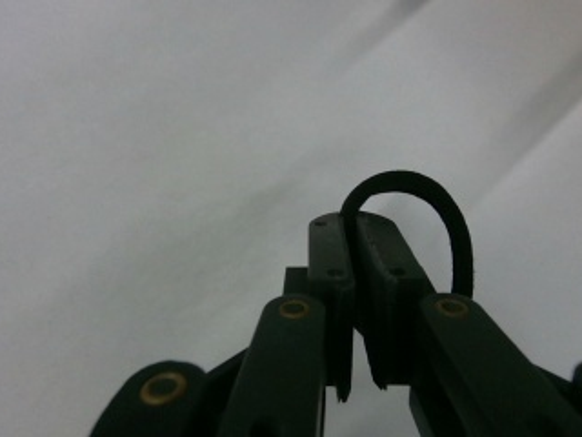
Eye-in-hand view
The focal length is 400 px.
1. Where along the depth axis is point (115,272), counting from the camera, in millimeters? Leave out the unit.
142
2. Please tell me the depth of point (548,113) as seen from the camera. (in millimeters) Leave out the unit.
146
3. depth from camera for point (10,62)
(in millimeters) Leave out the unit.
151
